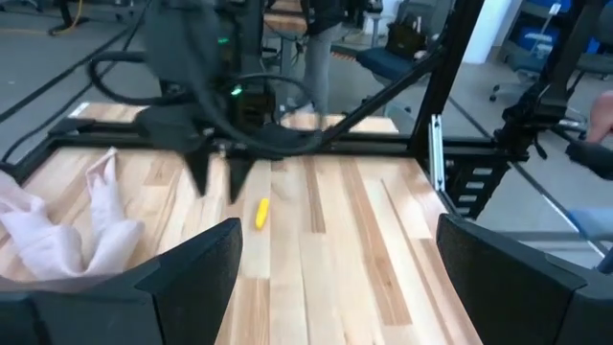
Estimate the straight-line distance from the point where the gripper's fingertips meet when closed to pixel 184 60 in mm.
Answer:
204

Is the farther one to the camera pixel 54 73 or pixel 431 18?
pixel 54 73

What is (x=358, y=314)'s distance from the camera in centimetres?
38.7

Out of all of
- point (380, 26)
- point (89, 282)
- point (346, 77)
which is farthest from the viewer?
point (346, 77)

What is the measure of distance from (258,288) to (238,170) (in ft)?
0.522

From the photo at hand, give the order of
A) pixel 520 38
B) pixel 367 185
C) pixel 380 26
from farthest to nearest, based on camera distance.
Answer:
pixel 520 38 → pixel 380 26 → pixel 367 185

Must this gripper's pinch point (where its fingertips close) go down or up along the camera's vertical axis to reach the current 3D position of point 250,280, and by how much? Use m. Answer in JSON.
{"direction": "down", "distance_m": 0.119}

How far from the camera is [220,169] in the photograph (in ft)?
1.924

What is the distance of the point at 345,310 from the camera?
0.388 metres

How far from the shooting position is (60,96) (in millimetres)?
2383

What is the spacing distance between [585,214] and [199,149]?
37.68 inches

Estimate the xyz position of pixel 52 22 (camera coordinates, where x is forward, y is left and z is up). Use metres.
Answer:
(3.664, 3.072, 1.824)

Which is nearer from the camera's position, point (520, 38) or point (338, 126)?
point (338, 126)

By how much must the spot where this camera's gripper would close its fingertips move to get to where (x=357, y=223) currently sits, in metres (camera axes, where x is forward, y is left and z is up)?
(0.403, -0.069, -0.061)

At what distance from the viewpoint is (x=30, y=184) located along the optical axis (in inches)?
19.56

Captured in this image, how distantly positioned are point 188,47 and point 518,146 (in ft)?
2.421

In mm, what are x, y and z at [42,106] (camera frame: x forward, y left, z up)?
(2242, 1952, 502)

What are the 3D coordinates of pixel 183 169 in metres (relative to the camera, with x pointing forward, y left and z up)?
(0.574, 0.234, 0.012)

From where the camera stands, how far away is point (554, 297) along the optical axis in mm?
61

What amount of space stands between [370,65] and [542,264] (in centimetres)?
244.0

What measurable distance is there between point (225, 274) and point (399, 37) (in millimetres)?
2589

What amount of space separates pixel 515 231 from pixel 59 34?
4.669 m

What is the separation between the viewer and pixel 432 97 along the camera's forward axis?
60.7cm

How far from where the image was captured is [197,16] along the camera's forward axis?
233 millimetres

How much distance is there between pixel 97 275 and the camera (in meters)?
0.332

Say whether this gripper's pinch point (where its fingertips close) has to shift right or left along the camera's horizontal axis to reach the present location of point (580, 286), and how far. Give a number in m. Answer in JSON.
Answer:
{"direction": "right", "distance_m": 0.042}

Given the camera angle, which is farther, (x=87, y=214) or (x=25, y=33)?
(x=25, y=33)
